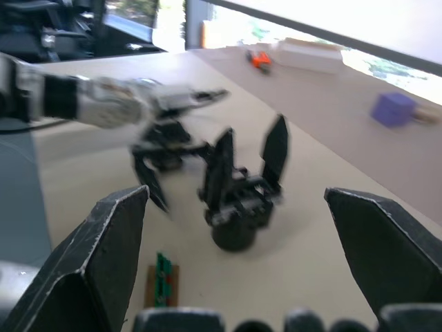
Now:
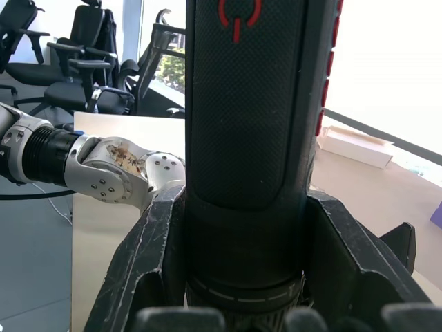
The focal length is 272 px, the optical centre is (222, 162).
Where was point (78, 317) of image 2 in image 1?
[57, 231]
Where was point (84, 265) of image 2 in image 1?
[56, 196]
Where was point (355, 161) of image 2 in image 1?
[310, 71]
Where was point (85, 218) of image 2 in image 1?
[51, 161]
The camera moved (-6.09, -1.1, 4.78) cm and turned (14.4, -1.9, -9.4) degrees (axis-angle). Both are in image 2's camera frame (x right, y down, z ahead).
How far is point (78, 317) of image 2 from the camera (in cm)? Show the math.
In image 1: (57, 231)
Lens distortion: small
Corrected for the turn = (57, 231) rotated by (-14.4, 1.9, 9.4) degrees = (40, 277)
Disparity in y = 277 - 317 = -40 px
Pixels from centre = 277 - 162 = 115 px
Depth = (focal length * move down - pixels from centre * move ahead) / disparity = (272 * (-1.1) - 115 * 4.78) / (-40) = (-299.2 - 549.7) / (-40) = -848.9 / (-40) = 21.2 cm
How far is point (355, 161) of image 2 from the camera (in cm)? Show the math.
In image 1: (310, 71)
Lens distortion: small
Corrected for the turn = (310, 71) rotated by (-14.4, 1.9, 9.4) degrees = (324, 157)
Disparity in x = 324 - 355 = -31 px
Pixels from centre = 324 - 222 = 102 px
Depth = (focal length * move right - pixels from centre * move ahead) / disparity = (272 * (-6.09) - 102 * 4.78) / (-31) = (-1656.48 - 487.56) / (-31) = -2144.04 / (-31) = 69.2 cm
